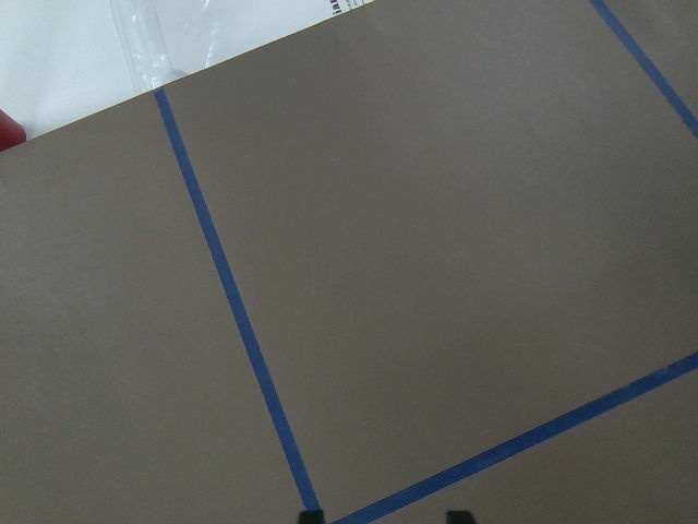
I need to know which of pixel (119, 87) and pixel (556, 305) is farther from the camera. -> That's pixel (119, 87).
Not the pixel distance, the real one: how far is pixel (556, 305) from pixel (119, 87)? -> Close to 508mm.
Depth reading at pixel (17, 480)? -> Looks like 370mm.
What's the straight distance from pixel (175, 311) over to pixel (555, 21)? -> roughly 418mm
